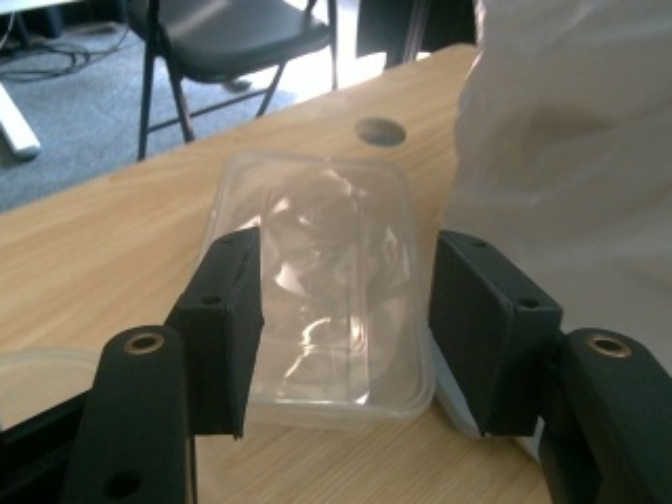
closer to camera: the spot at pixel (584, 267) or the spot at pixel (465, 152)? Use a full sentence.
In this photo, of the spot at pixel (584, 267) and the spot at pixel (465, 152), the one closer to the camera is the spot at pixel (584, 267).

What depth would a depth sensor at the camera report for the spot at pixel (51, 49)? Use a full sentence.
The spot at pixel (51, 49) has a depth from the camera of 163.6 centimeters.

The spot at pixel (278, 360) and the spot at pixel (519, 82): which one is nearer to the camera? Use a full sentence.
Between the spot at pixel (278, 360) and the spot at pixel (519, 82), the lens is nearest to the spot at pixel (519, 82).

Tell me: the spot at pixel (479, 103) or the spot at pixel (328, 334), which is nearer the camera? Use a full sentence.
In the depth comparison of the spot at pixel (479, 103) and the spot at pixel (328, 334), the closer one is the spot at pixel (479, 103).

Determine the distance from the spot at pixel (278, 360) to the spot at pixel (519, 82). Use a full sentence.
In the real scene, the spot at pixel (278, 360) and the spot at pixel (519, 82) are separated by 19.0 centimeters, point to point.

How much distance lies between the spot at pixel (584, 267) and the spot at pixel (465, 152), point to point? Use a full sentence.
The vector from the spot at pixel (584, 267) to the spot at pixel (465, 152) has a length of 10.2 centimeters.

